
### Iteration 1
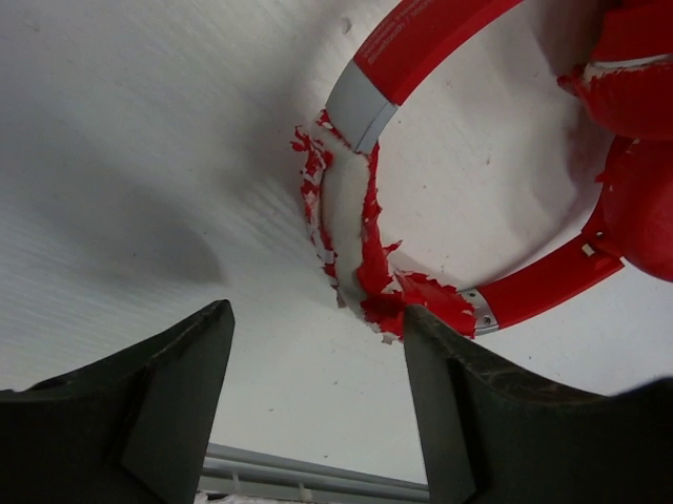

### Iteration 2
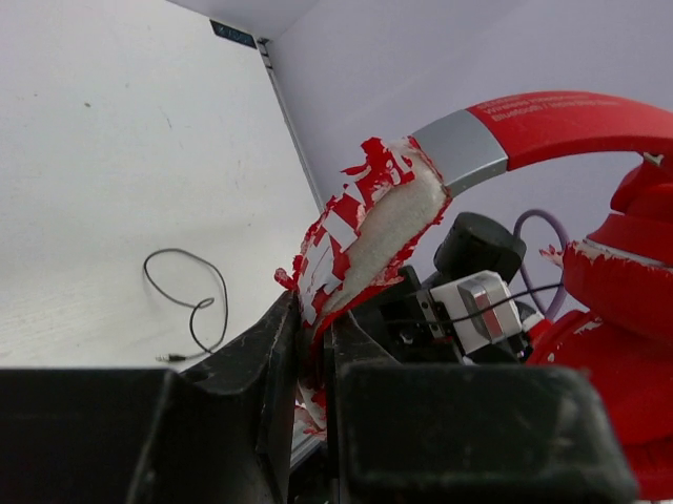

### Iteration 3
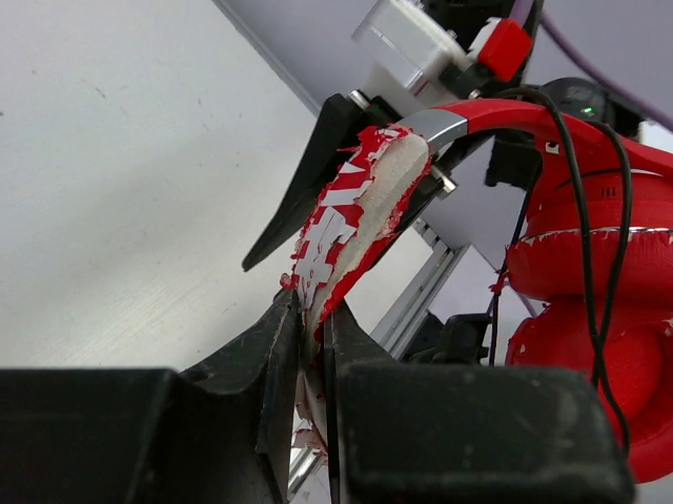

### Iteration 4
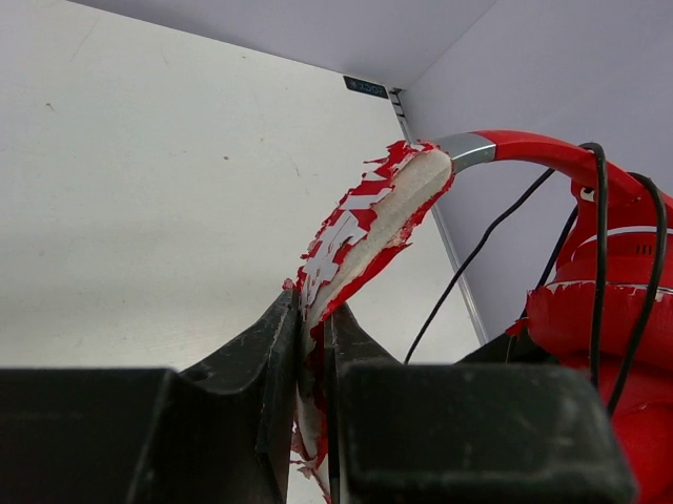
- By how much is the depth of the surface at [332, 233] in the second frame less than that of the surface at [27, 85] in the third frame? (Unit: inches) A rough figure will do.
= 14
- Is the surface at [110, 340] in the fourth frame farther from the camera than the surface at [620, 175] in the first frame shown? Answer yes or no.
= Yes.
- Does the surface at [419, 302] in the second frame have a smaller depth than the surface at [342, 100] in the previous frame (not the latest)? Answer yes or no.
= No.
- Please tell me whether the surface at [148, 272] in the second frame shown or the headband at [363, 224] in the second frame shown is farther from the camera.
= surface at [148, 272] in the second frame shown
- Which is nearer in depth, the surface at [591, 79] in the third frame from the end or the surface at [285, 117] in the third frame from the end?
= surface at [591, 79] in the third frame from the end
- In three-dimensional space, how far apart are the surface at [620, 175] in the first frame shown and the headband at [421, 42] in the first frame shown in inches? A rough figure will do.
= 4
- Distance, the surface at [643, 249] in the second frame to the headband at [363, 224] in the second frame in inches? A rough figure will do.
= 4
